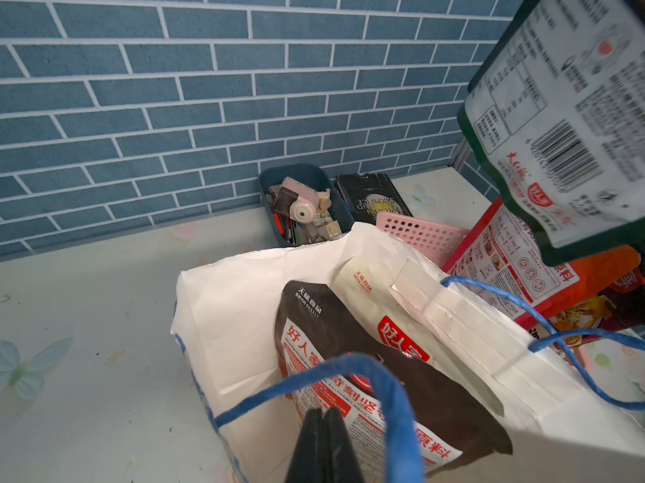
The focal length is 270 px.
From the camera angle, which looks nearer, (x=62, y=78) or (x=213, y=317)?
(x=213, y=317)

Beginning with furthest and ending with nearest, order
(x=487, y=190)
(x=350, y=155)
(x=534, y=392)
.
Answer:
(x=487, y=190)
(x=350, y=155)
(x=534, y=392)

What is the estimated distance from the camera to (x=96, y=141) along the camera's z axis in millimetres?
447

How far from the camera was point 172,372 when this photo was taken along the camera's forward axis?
39.9 cm

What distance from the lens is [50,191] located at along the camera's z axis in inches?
18.19

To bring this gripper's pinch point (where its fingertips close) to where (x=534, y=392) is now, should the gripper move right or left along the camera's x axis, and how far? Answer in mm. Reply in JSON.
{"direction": "right", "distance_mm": 143}

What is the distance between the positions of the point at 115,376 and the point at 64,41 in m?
0.429

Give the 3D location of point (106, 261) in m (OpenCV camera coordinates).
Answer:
(-0.406, 0.036, 0.508)

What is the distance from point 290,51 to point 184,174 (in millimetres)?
293

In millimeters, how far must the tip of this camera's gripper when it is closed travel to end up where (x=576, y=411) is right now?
184

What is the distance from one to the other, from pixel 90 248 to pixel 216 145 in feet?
0.996

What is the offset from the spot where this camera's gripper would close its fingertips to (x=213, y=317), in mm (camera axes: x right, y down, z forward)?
(-86, 0, 119)

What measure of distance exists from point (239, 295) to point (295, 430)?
23.0cm

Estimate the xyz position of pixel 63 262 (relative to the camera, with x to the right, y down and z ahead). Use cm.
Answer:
(-47.6, 3.6, 49.7)

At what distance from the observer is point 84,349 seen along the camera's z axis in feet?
1.332

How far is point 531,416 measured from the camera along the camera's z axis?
0.576 feet

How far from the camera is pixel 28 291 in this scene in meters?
0.455

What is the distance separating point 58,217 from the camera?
0.494m

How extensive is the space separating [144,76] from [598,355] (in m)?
0.915

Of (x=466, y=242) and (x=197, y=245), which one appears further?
(x=197, y=245)

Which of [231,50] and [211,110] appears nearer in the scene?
[231,50]

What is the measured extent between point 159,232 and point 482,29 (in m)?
0.824

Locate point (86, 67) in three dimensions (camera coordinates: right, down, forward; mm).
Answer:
(-324, -224, 389)

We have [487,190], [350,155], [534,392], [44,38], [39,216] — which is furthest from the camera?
[487,190]

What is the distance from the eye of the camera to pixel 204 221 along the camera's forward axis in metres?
0.598

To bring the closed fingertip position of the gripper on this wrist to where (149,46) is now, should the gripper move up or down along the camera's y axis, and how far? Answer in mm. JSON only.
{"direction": "up", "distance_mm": 316}

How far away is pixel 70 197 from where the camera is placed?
48.1 cm
